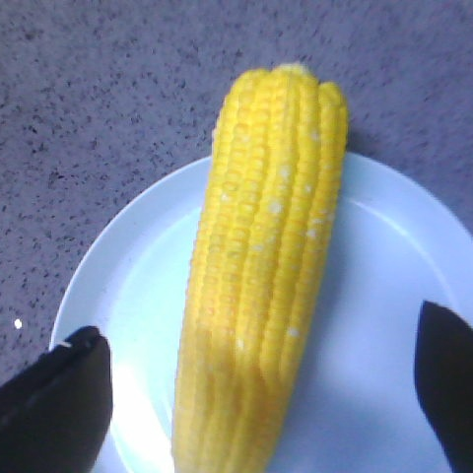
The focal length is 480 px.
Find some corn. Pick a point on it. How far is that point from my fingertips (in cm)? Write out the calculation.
Where the fingertips would meet: at (269, 358), depth: about 11.7 cm
Corn: at (278, 147), depth: about 16.8 cm
Ahead = object depth - fingertip depth = 16.8 - 11.7 = 5.1 cm
Right of the fingertips: about 0.4 cm
Down from the fingertips: about -5.9 cm
Straight-line distance = sqrt(ahead^2 + right^2 + down^2) = sqrt(5.1^2 + 0.4^2 + (-5.9)^2) = 7.8 cm
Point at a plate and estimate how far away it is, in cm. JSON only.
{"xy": [401, 251], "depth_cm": 20.9}
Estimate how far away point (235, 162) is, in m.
0.173
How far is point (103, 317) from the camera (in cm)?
21.5
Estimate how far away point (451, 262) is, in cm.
19.7
